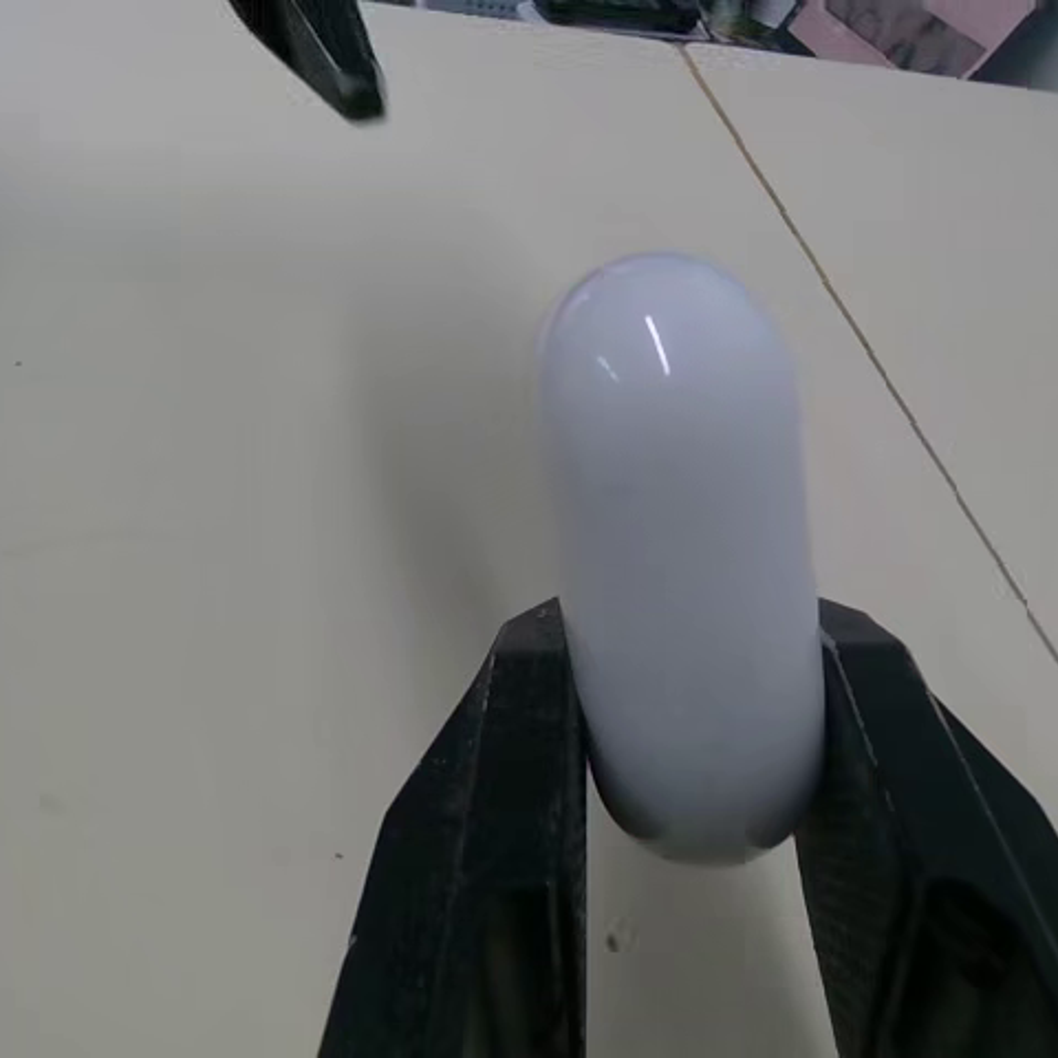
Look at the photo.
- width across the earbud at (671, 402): 2.0cm.
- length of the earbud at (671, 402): 5.2cm.
